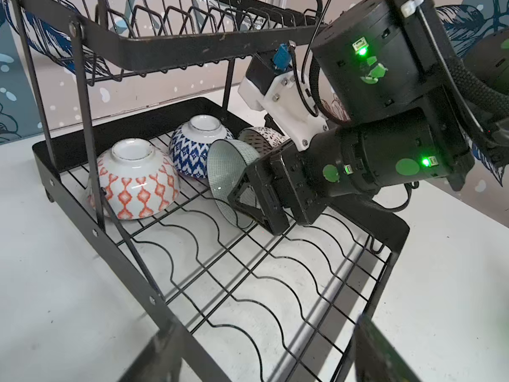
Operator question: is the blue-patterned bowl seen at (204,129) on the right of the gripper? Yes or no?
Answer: no
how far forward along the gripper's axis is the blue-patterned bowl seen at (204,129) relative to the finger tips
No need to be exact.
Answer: ~34cm
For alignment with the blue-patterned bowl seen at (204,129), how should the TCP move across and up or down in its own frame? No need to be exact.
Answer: left 9cm, down 6cm
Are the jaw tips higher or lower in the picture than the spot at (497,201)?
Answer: lower
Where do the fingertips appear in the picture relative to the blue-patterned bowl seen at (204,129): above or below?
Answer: below
